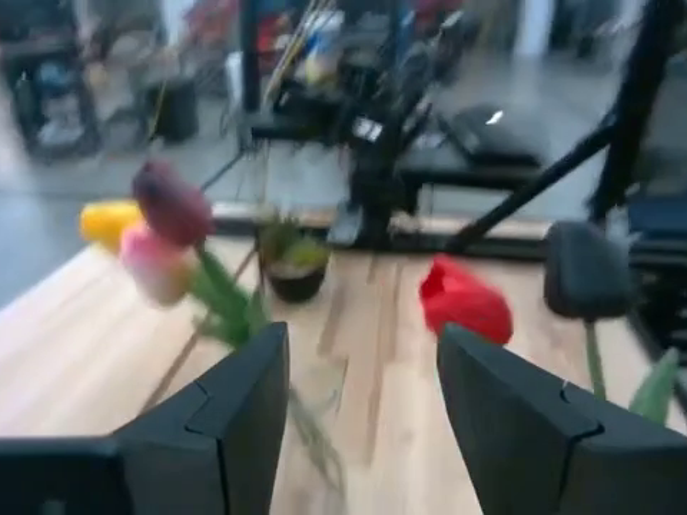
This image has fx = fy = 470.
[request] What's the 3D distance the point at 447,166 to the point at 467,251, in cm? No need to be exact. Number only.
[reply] 30
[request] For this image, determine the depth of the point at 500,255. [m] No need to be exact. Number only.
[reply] 0.81
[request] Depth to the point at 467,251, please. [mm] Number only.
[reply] 827
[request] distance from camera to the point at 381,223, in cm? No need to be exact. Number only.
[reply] 82
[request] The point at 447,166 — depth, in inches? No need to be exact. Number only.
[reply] 41
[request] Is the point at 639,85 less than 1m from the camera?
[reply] Yes.
